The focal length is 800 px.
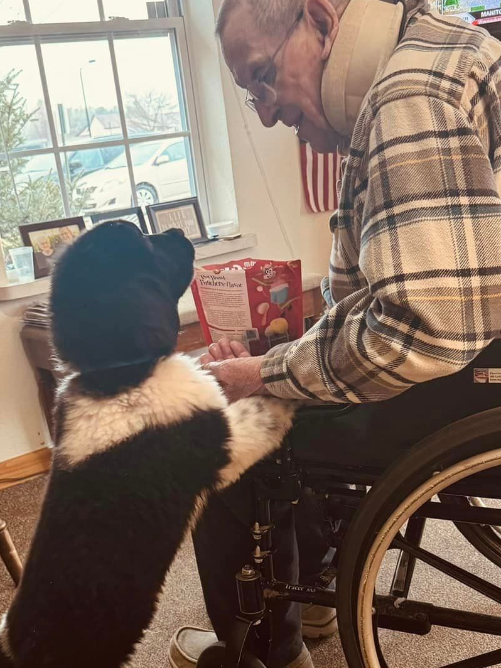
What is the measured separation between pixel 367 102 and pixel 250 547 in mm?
679

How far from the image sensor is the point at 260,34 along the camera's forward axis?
1.30 metres

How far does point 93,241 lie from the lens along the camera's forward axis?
44.4 inches

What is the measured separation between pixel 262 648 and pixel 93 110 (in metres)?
2.27

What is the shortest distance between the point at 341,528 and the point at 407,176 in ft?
2.41

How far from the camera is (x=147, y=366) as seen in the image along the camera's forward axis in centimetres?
116

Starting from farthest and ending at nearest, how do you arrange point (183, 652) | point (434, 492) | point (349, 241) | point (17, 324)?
1. point (17, 324)
2. point (183, 652)
3. point (349, 241)
4. point (434, 492)

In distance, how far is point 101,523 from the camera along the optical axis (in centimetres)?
104

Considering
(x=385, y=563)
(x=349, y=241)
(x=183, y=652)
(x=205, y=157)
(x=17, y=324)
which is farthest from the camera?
(x=205, y=157)

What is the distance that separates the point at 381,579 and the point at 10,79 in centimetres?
211

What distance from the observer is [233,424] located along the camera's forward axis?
3.78 feet

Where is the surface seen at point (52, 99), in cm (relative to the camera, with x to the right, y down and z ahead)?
(-72, -84, 295)

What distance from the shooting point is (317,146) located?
1.40m

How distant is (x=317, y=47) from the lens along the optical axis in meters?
1.27

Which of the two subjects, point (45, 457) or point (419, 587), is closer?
point (419, 587)

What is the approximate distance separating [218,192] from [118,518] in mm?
2464

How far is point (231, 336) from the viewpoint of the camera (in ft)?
4.60

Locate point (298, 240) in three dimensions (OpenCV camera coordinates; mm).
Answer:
(204, -397, 3506)

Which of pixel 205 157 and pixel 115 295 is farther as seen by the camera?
pixel 205 157

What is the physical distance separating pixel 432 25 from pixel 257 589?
2.81ft

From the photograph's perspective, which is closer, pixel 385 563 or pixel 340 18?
pixel 340 18

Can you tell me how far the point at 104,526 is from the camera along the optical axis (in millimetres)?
1043

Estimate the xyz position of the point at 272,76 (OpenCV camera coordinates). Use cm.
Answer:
(3, -41, 132)
